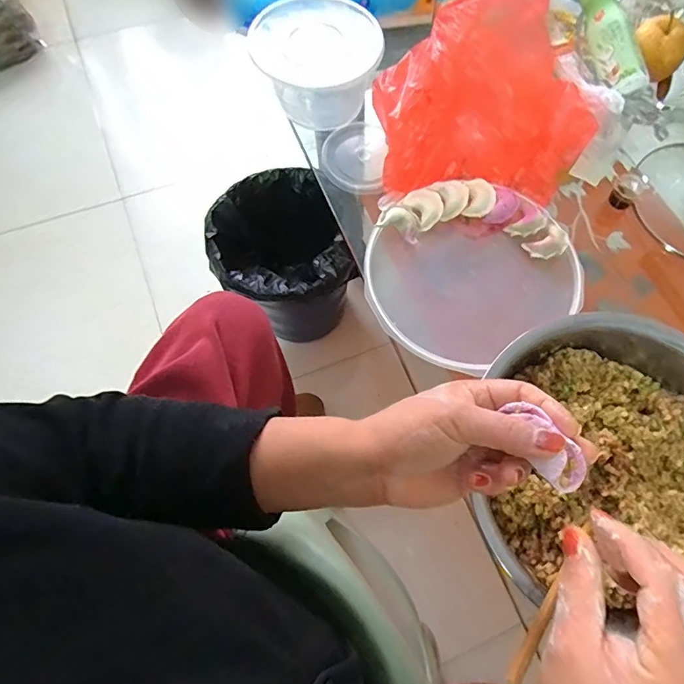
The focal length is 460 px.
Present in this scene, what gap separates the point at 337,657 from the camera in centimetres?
26.3

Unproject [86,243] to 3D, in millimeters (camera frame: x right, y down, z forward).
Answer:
(-577, -222, 1125)

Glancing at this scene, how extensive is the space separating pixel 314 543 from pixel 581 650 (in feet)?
0.727

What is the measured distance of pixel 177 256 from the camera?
1306 millimetres

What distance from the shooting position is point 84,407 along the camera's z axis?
334 millimetres

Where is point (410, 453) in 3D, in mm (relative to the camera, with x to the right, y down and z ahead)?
(41, 65, 262)

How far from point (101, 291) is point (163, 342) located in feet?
2.260

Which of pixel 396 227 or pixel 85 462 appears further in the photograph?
pixel 396 227

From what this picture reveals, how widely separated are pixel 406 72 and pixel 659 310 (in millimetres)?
528

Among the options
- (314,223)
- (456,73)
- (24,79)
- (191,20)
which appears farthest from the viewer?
(191,20)

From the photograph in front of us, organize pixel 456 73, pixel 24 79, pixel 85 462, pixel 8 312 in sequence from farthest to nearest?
1. pixel 24 79
2. pixel 8 312
3. pixel 456 73
4. pixel 85 462

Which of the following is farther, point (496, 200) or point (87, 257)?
point (87, 257)

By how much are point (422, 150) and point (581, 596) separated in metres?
0.516

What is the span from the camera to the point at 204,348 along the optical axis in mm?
493

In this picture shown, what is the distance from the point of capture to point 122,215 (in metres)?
1.170

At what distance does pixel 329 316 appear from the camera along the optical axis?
967 mm

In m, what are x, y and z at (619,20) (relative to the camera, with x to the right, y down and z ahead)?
(0.357, -0.410, 0.584)

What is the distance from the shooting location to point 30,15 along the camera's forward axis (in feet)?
4.216

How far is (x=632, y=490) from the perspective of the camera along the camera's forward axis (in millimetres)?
404

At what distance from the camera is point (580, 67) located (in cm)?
59.7

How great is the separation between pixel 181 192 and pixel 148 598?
3.763ft

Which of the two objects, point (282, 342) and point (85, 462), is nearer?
point (85, 462)

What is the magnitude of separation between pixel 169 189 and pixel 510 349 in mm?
1025
